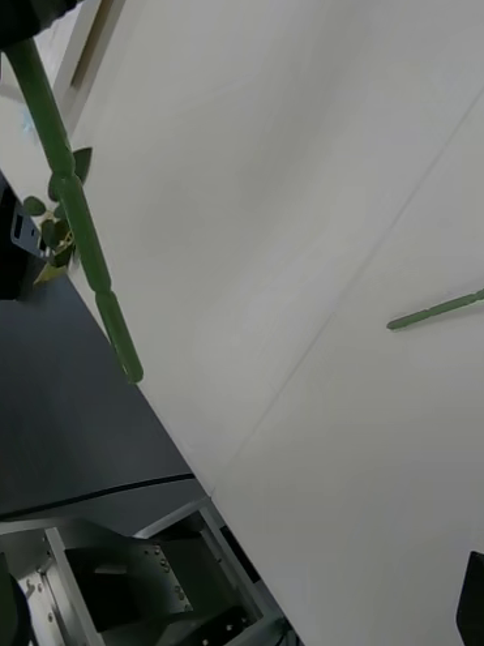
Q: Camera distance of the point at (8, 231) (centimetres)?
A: Close to 231.0 centimetres.
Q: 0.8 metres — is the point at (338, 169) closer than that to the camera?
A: Yes.
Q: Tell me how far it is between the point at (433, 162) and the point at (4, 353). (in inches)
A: Just about 103.0 inches.
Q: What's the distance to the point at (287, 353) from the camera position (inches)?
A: 16.7 inches from the camera.
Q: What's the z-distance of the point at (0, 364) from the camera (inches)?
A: The camera is 102.7 inches from the point at (0, 364).
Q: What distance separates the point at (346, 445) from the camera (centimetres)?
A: 38.5 centimetres.
